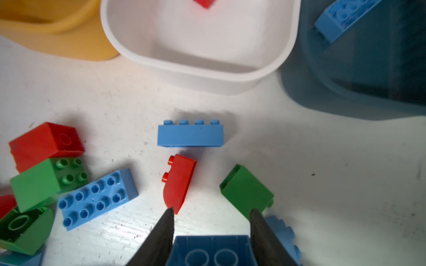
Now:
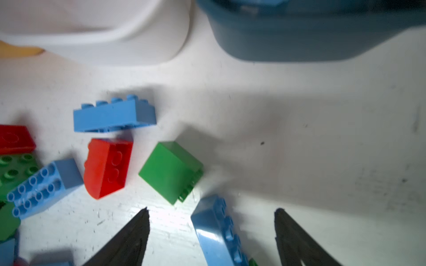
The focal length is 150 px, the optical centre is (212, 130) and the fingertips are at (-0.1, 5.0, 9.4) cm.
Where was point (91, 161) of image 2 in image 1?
[173, 176]
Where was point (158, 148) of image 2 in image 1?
[242, 171]
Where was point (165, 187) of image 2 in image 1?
[246, 205]
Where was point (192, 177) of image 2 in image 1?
[270, 198]
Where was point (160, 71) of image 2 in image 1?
[229, 100]
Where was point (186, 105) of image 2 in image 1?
[250, 133]
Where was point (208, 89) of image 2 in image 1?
[270, 123]
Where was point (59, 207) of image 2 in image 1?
[104, 219]
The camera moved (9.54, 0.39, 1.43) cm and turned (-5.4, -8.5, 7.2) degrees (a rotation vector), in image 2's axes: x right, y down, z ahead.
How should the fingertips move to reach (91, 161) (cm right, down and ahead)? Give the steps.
Same point in image 1: (173, 176)
Lens distortion: small
With the camera's turn undone = (173, 176) rotated by (5.4, 8.5, -7.2) degrees = (202, 163)
Shift in x = 202 - 91 = 111 px
Pixels from centre = 202 - 212 = -10 px
Depth = (focal length × move right - pixels from centre × move ahead) / shift = (150 × 9.54 - (-10) × 1.43) / 111 = (1431 - (-14.3)) / 111 = 1445.3 / 111 = 13.0 cm
Right of the camera ≈ -10.6 cm
Down from the camera ≈ 2.5 cm
From the fingertips = (right, down, depth) - fingertips = (-10.6, 2.5, 13.0) - (-0.1, 5.0, 9.4) = (-10.5, -2.5, 3.6) cm
If I closed now, would that point be between the fingertips? no
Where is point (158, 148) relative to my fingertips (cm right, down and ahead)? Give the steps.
Same point in image 1: (242, 171)
Lens distortion: small
With the camera's turn undone = (242, 171) rotated by (5.4, 8.5, -7.2) degrees = (269, 152)
Shift in x = 269 - 158 = 111 px
Pixels from centre = 269 - 212 = 57 px
Depth = (focal length × move right - pixels from centre × move ahead) / shift = (150 × 9.54 - 57 × 1.43) / 111 = (1431 - 81.51) / 111 = 1349.49 / 111 = 12.2 cm
Right of the camera = (x - centre x) × depth / focal length = (158 - 212) × 12.2 / 150 = -4.4 cm
Down from the camera = (y - centre y) × depth / focal length = (148 - 130) × 12.2 / 150 = 1.5 cm
From the fingertips = (right, down, depth) - fingertips = (-4.4, 1.5, 12.2) - (-0.1, 5.0, 9.4) = (-4.3, -3.5, 2.8) cm
If I closed now, would that point be between the fingertips? no
